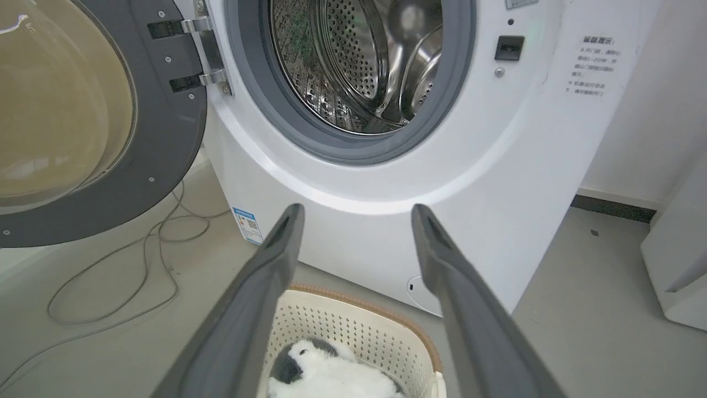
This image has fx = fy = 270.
Distance between the metal hinge near (199, 25) and the steel drum near (359, 60) please
~412 mm
How far back from the lens is the metal hinge near (199, 25)?
~387 mm
Compute the depth of the steel drum near (359, 60) in camera coordinates.
~704 mm
Where along the depth axis is pixel (140, 73), counting from the camera?
~361 mm
please estimate depth for pixel (408, 54)
~642 mm
Need depth of pixel (485, 17) from the camera.
~251 mm
What distance is there between pixel (153, 53) and pixel (408, 54)?
~512 mm
